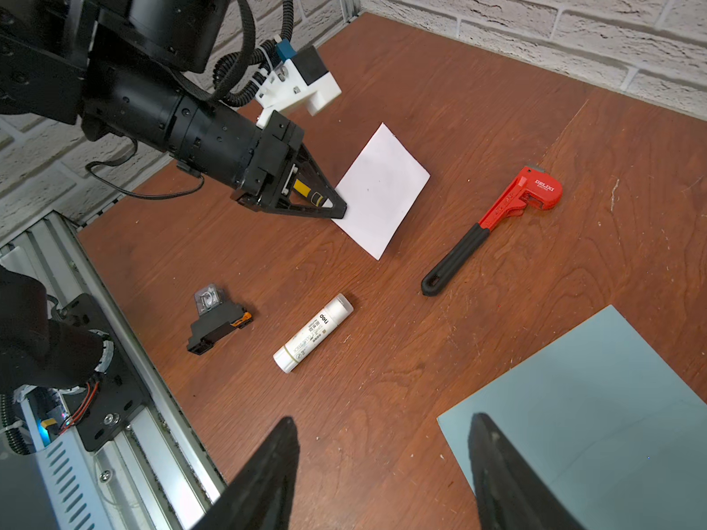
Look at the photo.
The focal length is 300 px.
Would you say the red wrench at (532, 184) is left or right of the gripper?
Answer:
Right, no doubt.
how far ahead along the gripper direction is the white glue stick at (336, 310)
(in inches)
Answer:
The white glue stick at (336, 310) is 8.7 in ahead.
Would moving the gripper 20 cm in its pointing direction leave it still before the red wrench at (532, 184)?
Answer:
yep
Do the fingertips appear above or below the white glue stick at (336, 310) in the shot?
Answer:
In the shot, the fingertips are below the white glue stick at (336, 310).
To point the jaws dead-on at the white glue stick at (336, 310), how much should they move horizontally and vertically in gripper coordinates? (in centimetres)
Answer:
The alignment correction needed for the white glue stick at (336, 310) in gripper coordinates is 4.9 cm left and 11.3 cm down.
